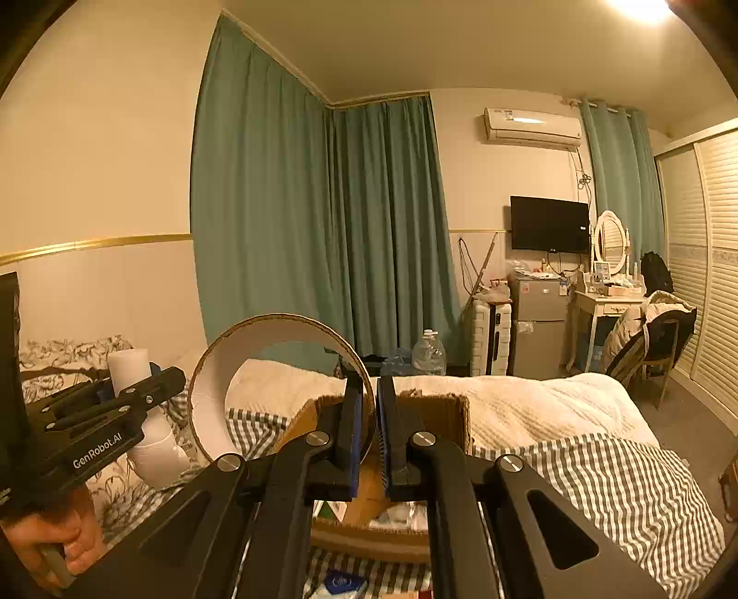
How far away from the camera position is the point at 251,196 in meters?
1.294

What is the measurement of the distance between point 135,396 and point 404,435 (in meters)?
0.143

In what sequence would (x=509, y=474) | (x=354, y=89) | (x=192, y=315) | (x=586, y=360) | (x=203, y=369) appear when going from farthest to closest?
(x=354, y=89), (x=586, y=360), (x=192, y=315), (x=203, y=369), (x=509, y=474)

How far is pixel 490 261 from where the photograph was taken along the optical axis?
212.7cm

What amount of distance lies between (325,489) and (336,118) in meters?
2.807

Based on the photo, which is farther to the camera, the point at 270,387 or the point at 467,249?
the point at 467,249

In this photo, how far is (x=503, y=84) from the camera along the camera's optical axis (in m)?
1.649

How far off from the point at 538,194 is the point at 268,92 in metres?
2.118

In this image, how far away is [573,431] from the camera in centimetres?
39.9

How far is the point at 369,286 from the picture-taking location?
249.8 cm

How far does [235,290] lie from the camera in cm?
120.7

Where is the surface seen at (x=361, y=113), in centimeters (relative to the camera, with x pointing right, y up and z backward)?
(-6.7, 180.2, -215.8)

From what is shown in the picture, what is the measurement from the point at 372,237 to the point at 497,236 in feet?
3.426

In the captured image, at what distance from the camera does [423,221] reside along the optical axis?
2.219 meters

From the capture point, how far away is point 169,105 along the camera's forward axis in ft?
2.180

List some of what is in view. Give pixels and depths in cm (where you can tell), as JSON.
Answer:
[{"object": "open cardboard box", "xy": [456, 414], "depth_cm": 40.3}, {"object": "bed", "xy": [530, 406], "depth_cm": 50.1}, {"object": "large cardboard ring", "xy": [202, 401]}]

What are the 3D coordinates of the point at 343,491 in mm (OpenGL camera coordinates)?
(-7, -47, -63)

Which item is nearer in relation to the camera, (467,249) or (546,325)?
(546,325)
